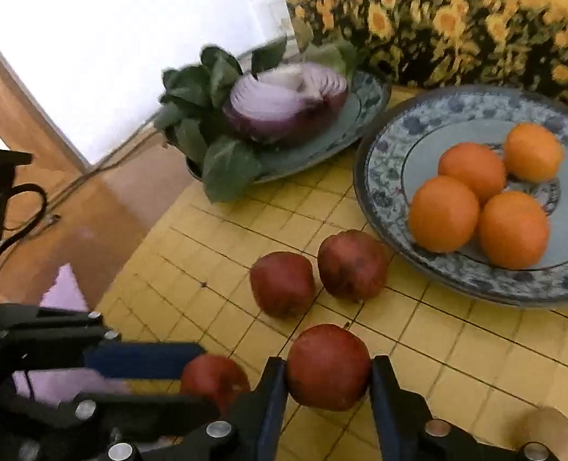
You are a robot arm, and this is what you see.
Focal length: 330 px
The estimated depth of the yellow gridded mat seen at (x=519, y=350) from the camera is 11 cm.
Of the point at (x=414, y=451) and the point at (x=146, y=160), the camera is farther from the point at (x=146, y=160).
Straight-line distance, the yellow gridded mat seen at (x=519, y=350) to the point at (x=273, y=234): 15 cm.
